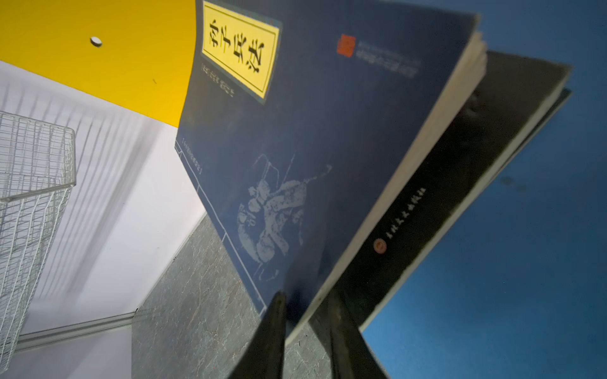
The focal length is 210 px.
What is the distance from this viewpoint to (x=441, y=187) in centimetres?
8.7

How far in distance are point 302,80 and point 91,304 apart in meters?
0.960

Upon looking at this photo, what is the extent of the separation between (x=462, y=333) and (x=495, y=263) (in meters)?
0.033

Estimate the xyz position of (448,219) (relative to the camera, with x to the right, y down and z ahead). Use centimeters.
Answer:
(5.6, 1.4, 8.4)

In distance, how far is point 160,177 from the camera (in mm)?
472

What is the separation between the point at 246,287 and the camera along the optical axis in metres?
0.116

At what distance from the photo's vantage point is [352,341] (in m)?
0.061

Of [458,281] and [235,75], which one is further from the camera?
[235,75]

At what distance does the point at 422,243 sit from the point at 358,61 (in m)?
0.071

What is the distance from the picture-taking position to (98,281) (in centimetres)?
60.7

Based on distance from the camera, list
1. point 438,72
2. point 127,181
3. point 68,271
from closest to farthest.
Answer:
point 438,72
point 127,181
point 68,271

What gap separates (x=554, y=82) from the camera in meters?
0.072

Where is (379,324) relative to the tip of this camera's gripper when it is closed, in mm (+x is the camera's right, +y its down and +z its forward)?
(41, 24, 24)

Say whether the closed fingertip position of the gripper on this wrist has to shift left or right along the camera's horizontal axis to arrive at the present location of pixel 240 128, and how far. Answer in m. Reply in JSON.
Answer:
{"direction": "left", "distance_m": 0.038}

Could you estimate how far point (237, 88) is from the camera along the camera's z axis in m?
0.130

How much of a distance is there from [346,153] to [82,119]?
47.3 cm

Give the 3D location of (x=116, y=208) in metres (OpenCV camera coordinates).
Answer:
(-0.429, 0.055, 0.478)

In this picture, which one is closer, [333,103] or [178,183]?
[333,103]

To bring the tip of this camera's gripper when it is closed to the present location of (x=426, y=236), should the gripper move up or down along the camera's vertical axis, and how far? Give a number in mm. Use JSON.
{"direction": "up", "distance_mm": 29}

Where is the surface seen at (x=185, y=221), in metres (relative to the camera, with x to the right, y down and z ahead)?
(-0.336, 0.103, 0.592)

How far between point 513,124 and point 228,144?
0.452 ft

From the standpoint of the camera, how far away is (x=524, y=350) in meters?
0.084

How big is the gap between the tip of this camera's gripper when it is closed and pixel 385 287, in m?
0.037

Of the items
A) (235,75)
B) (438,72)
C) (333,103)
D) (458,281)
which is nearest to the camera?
(438,72)

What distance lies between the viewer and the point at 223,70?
5.51 inches

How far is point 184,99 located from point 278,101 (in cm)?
14.0

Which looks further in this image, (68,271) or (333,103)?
(68,271)
